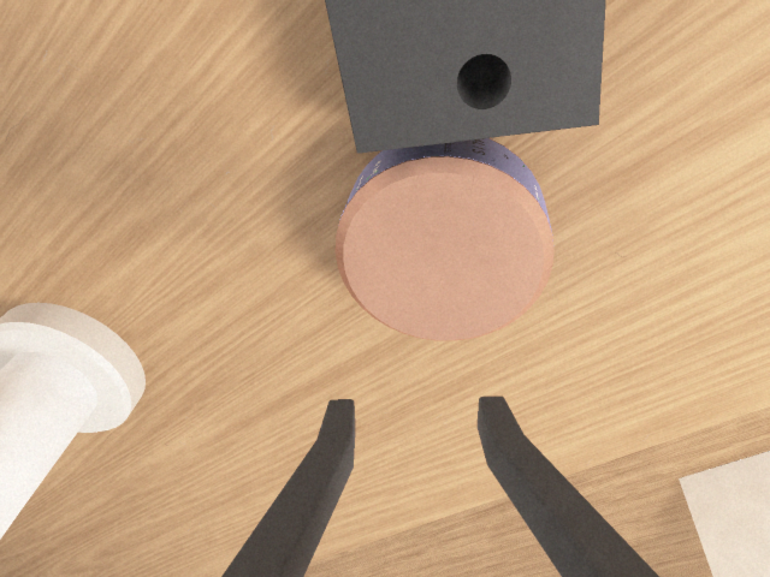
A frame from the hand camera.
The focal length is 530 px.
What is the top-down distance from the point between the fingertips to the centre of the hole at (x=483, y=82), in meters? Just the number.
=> 0.082
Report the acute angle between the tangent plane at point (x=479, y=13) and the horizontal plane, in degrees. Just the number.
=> 0
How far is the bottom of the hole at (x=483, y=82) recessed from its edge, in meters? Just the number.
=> 0.028
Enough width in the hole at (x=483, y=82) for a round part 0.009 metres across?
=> yes
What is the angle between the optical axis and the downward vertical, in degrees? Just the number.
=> 37
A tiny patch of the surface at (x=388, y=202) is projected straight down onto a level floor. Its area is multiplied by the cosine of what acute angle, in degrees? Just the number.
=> 0
